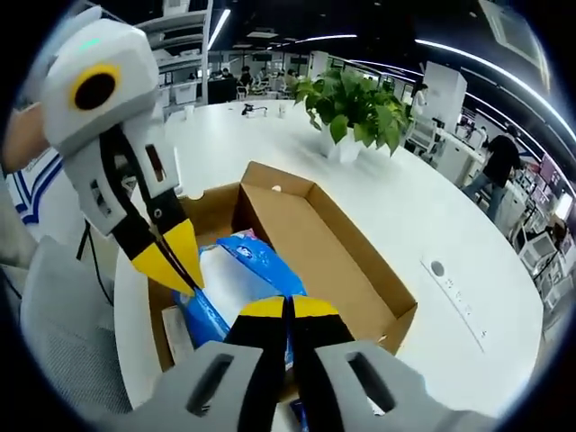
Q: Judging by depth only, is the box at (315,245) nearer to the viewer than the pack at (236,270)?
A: no
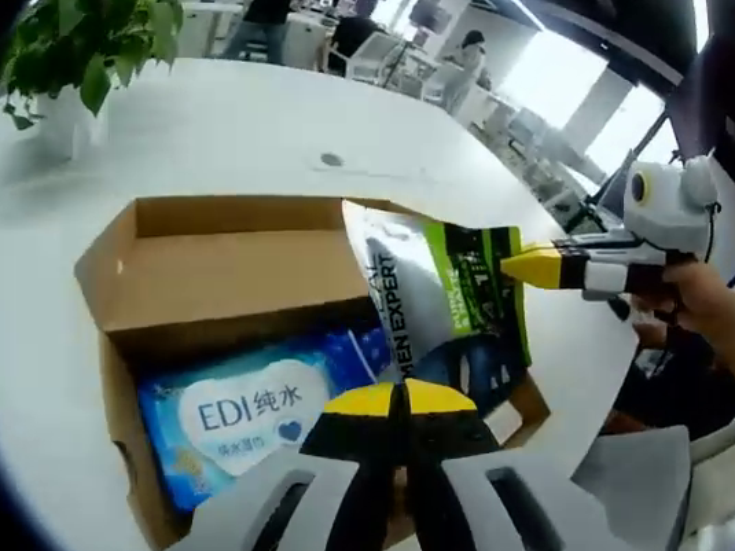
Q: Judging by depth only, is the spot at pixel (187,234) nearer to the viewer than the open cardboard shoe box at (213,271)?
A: no
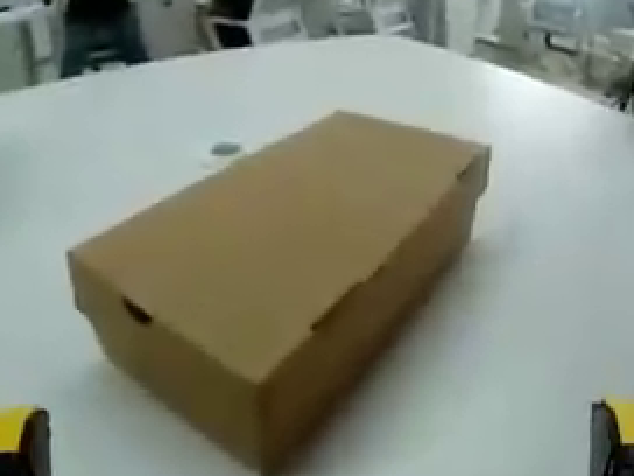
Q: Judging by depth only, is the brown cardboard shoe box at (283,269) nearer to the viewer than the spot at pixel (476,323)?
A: yes
